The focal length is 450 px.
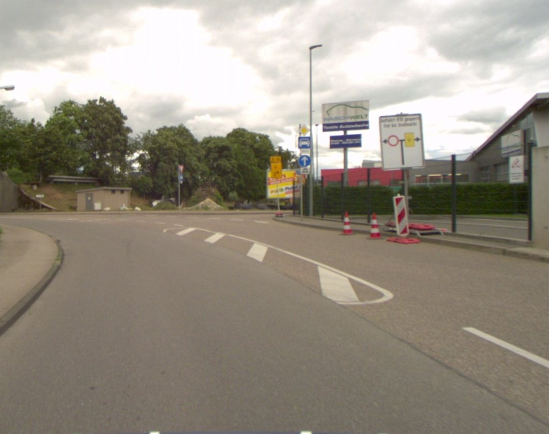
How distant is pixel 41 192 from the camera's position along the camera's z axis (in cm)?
5352

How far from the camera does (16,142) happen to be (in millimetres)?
62239

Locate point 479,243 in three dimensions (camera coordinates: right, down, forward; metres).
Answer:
(4.60, 0.61, 12.43)

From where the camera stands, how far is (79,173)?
64.8 metres

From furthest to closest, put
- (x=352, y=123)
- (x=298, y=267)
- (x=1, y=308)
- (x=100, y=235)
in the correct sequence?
(x=352, y=123), (x=100, y=235), (x=298, y=267), (x=1, y=308)

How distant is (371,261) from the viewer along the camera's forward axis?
447 inches

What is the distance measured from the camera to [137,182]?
75.4 metres

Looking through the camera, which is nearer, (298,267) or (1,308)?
(1,308)

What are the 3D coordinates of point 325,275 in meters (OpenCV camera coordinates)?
(0.92, 1.20, 9.92)

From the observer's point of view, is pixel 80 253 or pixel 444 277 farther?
pixel 80 253

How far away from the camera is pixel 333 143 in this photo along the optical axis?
145 feet

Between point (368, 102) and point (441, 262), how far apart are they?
34.7 m

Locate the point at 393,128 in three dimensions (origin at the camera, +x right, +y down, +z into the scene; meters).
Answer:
(3.21, -2.59, 14.43)

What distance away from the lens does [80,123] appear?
6555 cm

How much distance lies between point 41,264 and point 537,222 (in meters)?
11.0

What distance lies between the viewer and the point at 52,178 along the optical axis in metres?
58.4

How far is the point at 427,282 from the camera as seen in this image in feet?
29.7

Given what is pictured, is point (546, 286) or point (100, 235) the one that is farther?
point (100, 235)

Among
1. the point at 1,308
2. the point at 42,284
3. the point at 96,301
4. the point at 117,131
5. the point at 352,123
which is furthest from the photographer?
the point at 117,131

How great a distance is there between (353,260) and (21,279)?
7.56 metres

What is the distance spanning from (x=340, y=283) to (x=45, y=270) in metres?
6.33

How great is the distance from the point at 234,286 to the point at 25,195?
53.3 metres

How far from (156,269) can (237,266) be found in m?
1.99
